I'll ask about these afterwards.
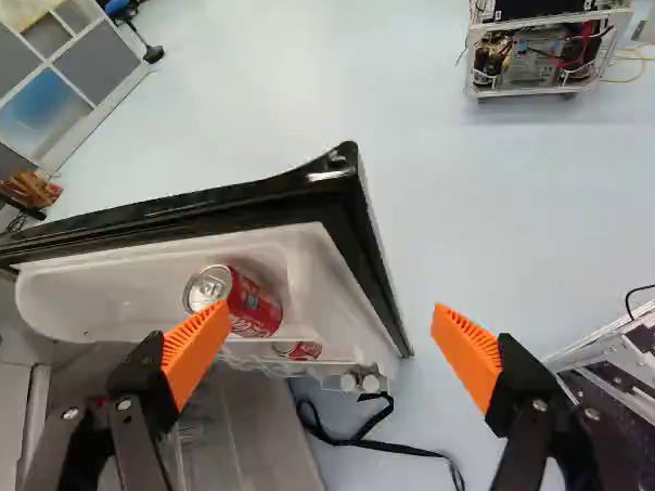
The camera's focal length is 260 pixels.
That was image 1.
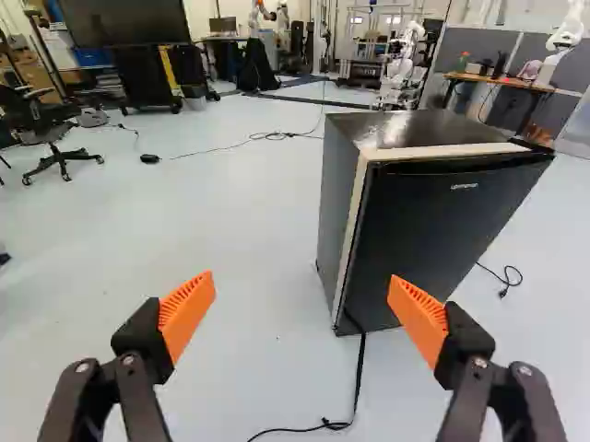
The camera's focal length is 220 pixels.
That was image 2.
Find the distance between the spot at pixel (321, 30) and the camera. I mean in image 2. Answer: About 6030 mm
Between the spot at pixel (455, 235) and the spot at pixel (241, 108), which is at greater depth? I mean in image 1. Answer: The spot at pixel (241, 108)
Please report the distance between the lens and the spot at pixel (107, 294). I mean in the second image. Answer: About 1071 mm
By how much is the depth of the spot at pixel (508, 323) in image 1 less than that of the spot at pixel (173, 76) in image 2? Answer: 2931 mm
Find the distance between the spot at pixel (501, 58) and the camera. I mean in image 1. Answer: About 1080 mm
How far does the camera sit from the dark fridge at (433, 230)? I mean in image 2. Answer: About 595 mm
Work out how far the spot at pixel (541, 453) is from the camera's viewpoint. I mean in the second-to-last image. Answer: About 81 mm
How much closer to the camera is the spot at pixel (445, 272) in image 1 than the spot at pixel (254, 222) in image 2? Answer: 637 mm
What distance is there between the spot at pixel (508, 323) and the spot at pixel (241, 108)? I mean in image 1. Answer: About 2170 mm
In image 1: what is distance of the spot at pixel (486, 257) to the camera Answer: About 869 mm
